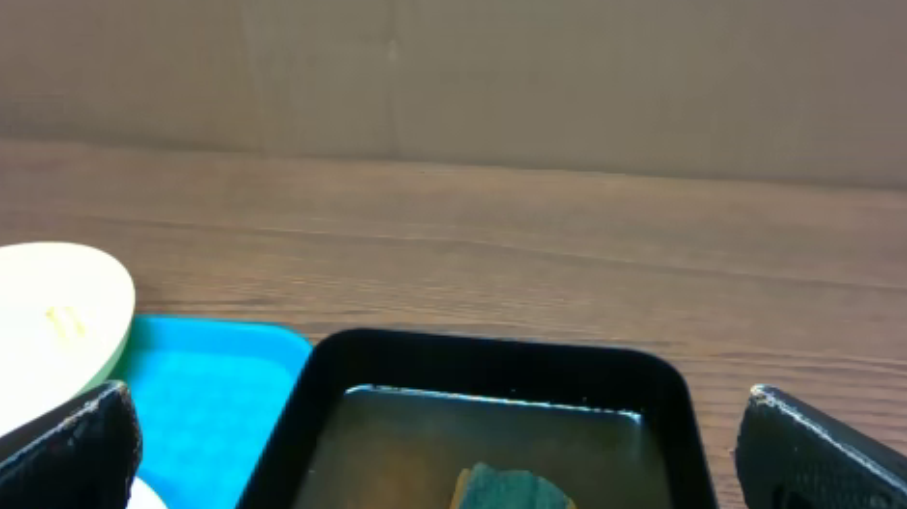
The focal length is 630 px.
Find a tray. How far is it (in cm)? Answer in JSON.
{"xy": [415, 403], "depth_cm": 33.7}
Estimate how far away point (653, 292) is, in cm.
43.5
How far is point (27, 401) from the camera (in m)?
0.347
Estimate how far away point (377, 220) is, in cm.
54.0
